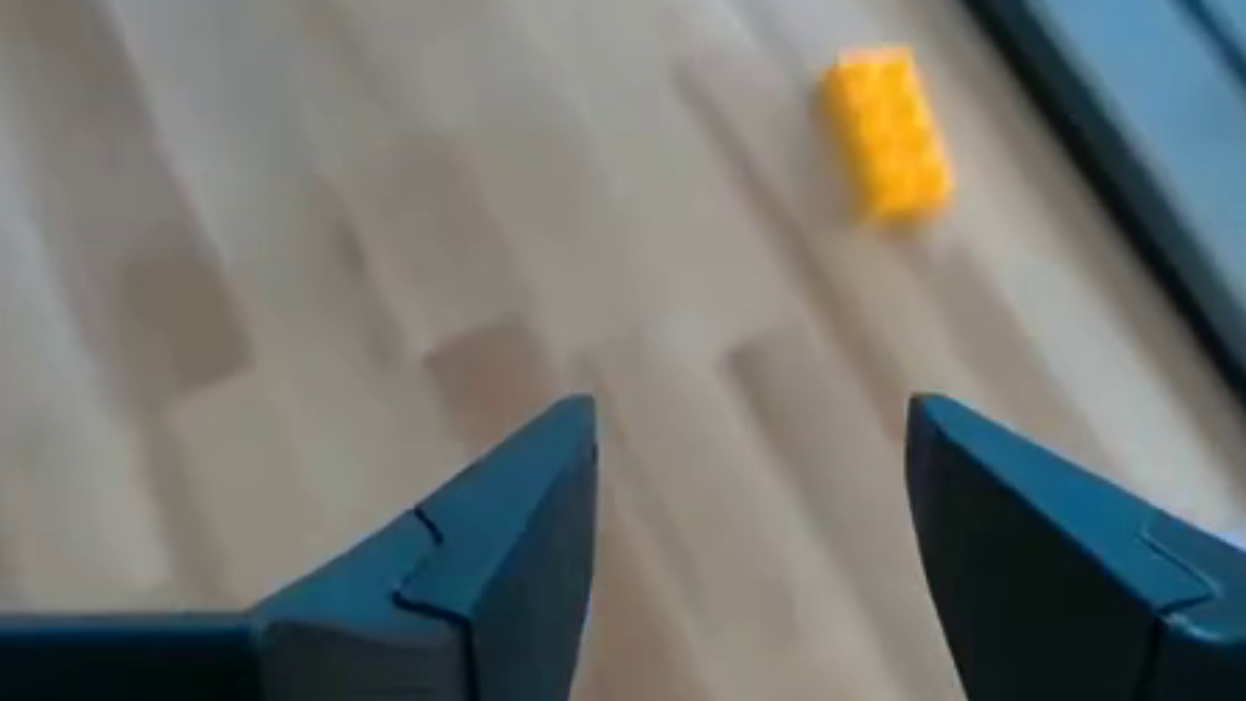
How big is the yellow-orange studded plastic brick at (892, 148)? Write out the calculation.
True span ≈ 6.8 cm
Edges: (860, 51), (914, 215)
Span in pixels = sqrt((914 - 860)^2 + (215 - 51)^2) = 173 px
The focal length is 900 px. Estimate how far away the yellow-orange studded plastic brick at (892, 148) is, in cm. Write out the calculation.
Distance = focal length * true span / span in pixels = 900 * 6.8 / 173 = 35.4 cm
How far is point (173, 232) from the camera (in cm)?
29.3
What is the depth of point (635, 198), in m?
0.337
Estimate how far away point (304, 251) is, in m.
0.301
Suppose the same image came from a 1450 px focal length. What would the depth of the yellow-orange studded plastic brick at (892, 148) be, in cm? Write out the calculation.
Distance = focal length * true span / span in pixels = 1450 * 6.8 / 173 = 57.0 cm
